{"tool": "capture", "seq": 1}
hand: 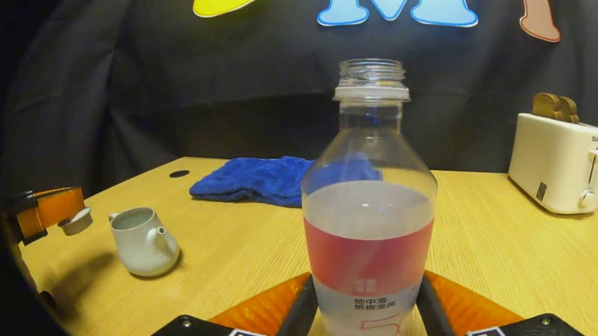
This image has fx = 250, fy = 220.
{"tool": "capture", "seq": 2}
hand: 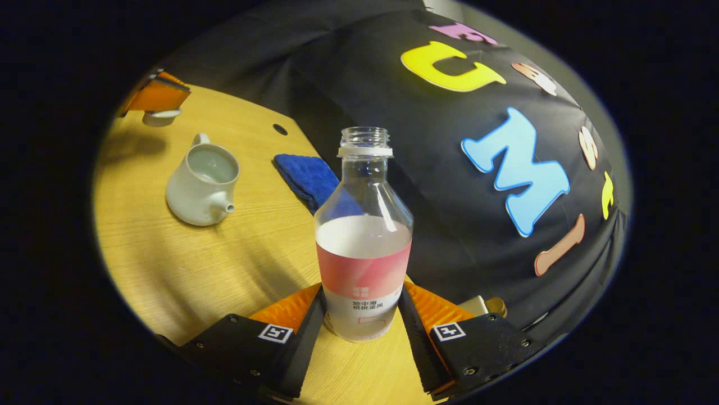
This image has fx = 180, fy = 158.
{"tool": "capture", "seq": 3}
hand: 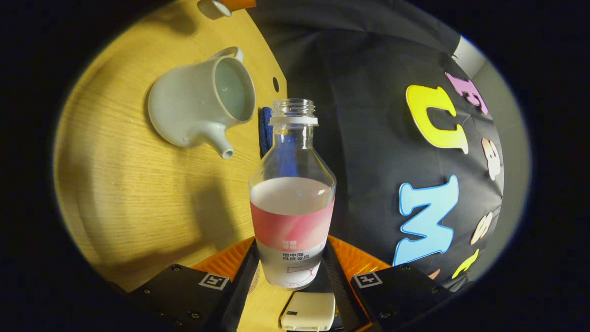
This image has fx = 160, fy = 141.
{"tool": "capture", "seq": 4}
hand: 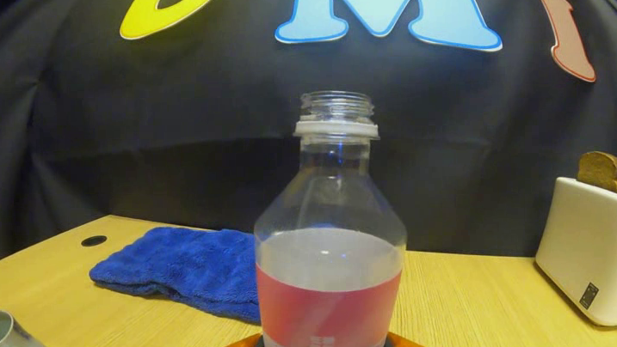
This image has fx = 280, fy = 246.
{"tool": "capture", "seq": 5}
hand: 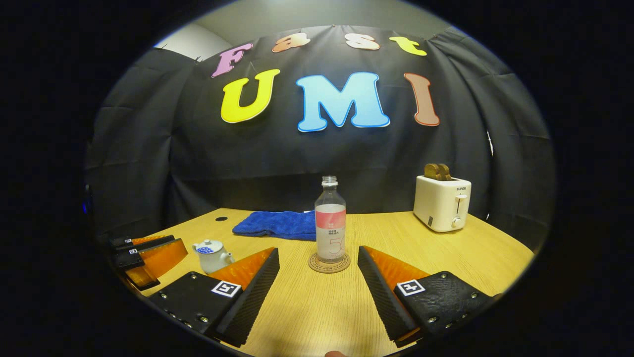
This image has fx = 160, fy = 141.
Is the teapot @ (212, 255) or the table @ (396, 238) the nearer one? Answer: The teapot
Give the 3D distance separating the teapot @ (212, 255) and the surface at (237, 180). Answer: 50.2 cm
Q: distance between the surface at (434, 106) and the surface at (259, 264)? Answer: 80.2 cm
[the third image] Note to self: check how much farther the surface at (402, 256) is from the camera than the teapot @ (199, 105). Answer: 30.4 cm
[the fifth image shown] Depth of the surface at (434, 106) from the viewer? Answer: 47.7 cm
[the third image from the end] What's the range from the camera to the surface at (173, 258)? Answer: 9.3 cm
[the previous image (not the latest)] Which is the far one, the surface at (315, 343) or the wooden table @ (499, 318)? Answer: The wooden table @ (499, 318)
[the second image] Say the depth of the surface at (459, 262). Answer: 44.6 cm
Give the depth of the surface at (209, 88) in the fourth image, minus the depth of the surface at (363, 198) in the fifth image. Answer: -15.7 cm
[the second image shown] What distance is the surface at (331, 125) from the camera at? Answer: 51.5 cm
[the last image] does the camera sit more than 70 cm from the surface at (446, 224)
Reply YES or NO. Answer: NO
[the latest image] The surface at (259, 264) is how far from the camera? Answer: 10.9 cm
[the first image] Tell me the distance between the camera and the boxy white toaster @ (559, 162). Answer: 20.2 cm
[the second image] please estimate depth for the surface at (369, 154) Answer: 8.6 cm
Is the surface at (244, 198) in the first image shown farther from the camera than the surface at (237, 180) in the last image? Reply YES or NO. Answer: NO
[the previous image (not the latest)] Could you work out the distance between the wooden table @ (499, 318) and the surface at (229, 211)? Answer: 44.5 cm
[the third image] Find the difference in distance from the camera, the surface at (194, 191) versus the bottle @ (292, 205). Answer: 6.6 cm
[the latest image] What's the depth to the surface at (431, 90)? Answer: 46.1 cm
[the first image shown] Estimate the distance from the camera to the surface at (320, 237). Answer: 9.3 cm
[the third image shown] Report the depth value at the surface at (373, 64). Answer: 45.7 cm
